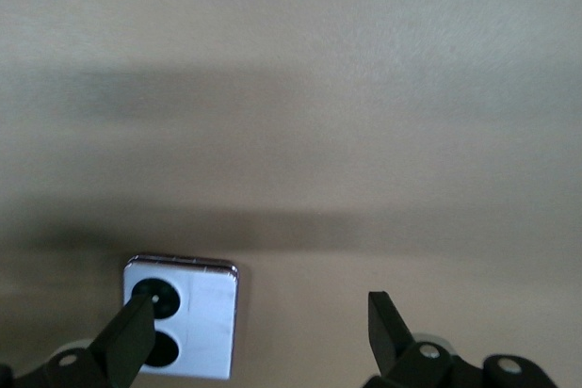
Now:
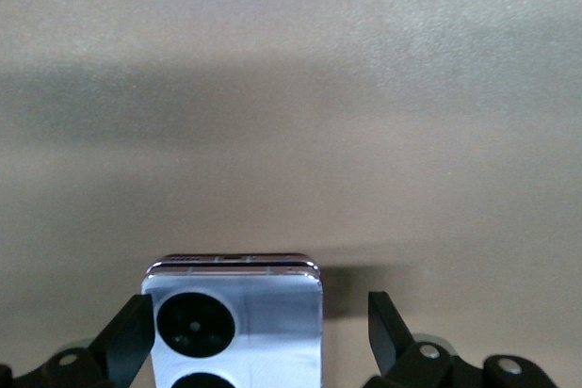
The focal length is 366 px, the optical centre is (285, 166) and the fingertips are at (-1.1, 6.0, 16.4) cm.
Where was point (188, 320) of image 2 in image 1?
[152, 294]
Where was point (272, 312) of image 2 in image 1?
[205, 296]
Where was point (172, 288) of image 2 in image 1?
[144, 274]
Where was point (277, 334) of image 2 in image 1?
[206, 310]
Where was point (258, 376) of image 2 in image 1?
[193, 336]
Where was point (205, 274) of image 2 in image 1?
[165, 267]
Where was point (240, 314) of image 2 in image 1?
[185, 295]
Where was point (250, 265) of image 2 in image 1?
[194, 264]
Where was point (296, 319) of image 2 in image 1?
[219, 302]
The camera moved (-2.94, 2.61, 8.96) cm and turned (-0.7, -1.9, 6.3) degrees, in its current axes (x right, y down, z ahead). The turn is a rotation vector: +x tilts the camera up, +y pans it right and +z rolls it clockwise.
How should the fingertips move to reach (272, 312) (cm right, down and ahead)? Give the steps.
In image 1: (205, 296)
Lens distortion: small
With the camera's turn undone = (205, 296) rotated by (0.7, 1.9, -6.3) degrees = (232, 297)
Shift in x = 232 - 272 = -40 px
Pixels from centre = 232 - 285 = -53 px
Depth = (focal length * move right - pixels from centre * move ahead) / shift = (366 * (-2.94) - (-53) * 8.96) / (-40) = (-1076.04 - (-474.88)) / (-40) = -601.16 / (-40) = 15.0 cm
Right of the camera = (x - centre x) * depth / focal length = (272 - 285) * 15.0 / 366 = -0.5 cm
Down from the camera = (y - centre y) * depth / focal length = (312 - 166) * 15.0 / 366 = 6.0 cm
From the fingertips = (right, down, depth) - fingertips = (-0.5, 6.0, 15.0) - (-1.1, 6.0, 16.4) = (0.6, 0.0, -1.4) cm
Between the fingers? yes
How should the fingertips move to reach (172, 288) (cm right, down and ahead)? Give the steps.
In image 1: (144, 274)
Lens distortion: small
With the camera's turn undone = (144, 274) rotated by (0.7, 1.9, -6.3) degrees = (170, 282)
Shift in y = 282 - 288 = -6 px, too small to triangulate
Estimated depth ≈ 14.4 cm
Right of the camera = (x - centre x) * depth / focal length = (172 - 285) * 14.4 / 366 = -4.4 cm
Down from the camera = (y - centre y) * depth / focal length = (288 - 166) * 14.4 / 366 = 4.8 cm
From the fingertips = (right, down, depth) - fingertips = (-4.4, 4.8, 14.4) - (-1.1, 6.0, 16.4) = (-3.3, -1.2, -2.0) cm
Between the fingers? maybe
